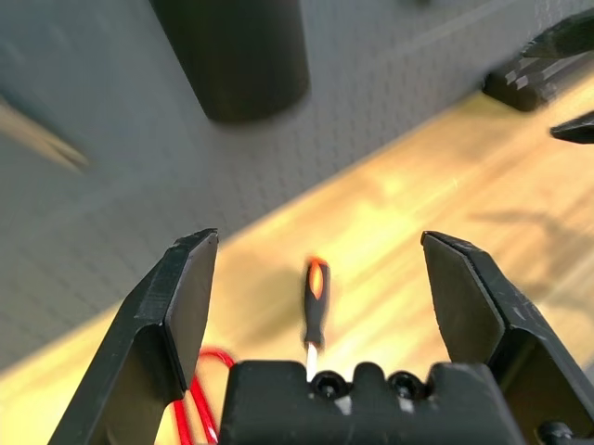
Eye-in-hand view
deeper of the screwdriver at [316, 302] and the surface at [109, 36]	screwdriver at [316, 302]
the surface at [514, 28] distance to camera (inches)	18.4
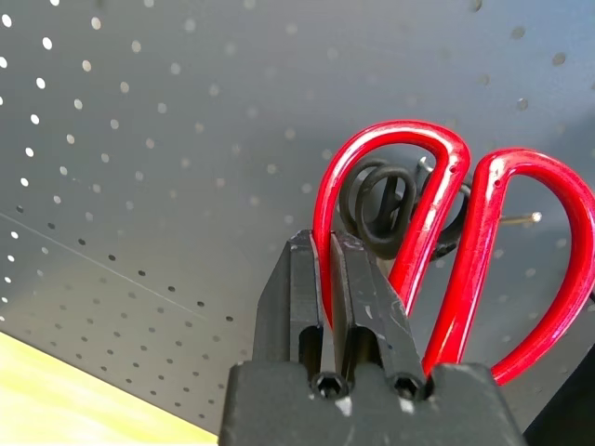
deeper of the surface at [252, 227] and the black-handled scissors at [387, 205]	surface at [252, 227]
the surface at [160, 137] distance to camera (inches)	8.6
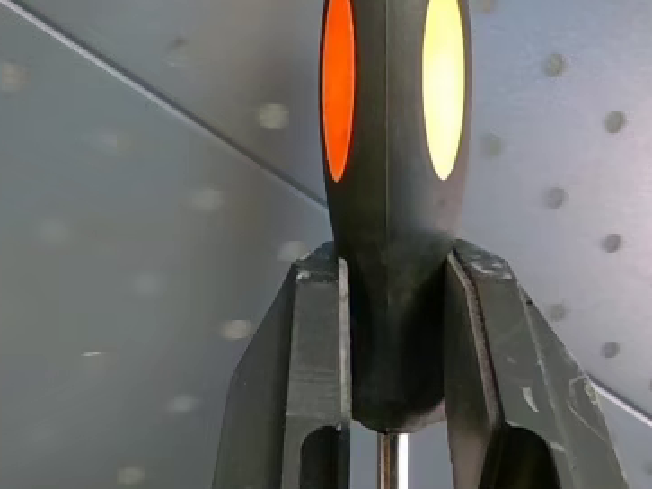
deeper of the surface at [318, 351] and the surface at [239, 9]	surface at [239, 9]
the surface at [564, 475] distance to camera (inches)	2.9
